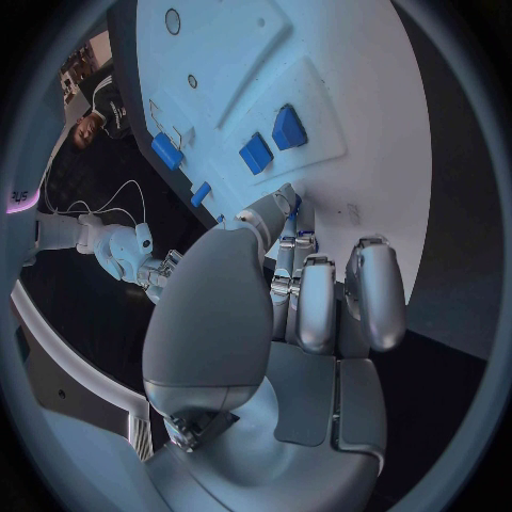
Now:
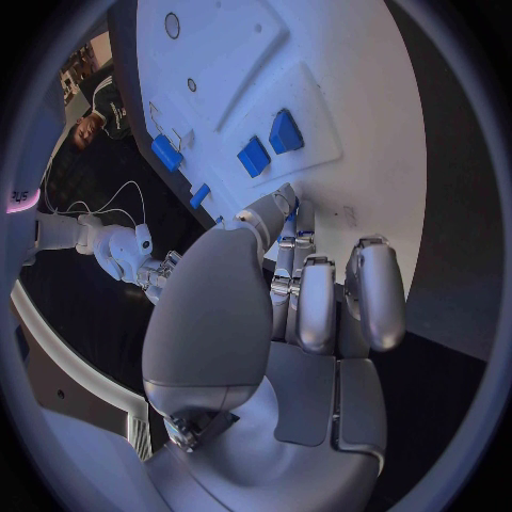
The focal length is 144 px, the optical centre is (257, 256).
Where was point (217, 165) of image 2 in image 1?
[218, 163]
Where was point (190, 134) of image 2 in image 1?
[191, 132]
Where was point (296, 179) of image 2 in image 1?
[298, 177]
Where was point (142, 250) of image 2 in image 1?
[142, 249]
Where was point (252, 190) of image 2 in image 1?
[254, 188]
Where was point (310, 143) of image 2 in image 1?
[314, 139]
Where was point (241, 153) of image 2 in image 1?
[243, 149]
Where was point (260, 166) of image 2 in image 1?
[263, 163]
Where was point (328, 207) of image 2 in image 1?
[331, 205]
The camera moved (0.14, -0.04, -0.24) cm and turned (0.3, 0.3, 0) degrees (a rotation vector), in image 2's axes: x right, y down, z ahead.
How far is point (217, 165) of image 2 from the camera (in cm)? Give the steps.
In image 1: (218, 163)
Lens distortion: too large to triangulate
Estimated depth ≈ 18.6 cm
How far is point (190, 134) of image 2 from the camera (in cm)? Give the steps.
In image 1: (191, 132)
Lens distortion: too large to triangulate
Estimated depth ≈ 15.7 cm
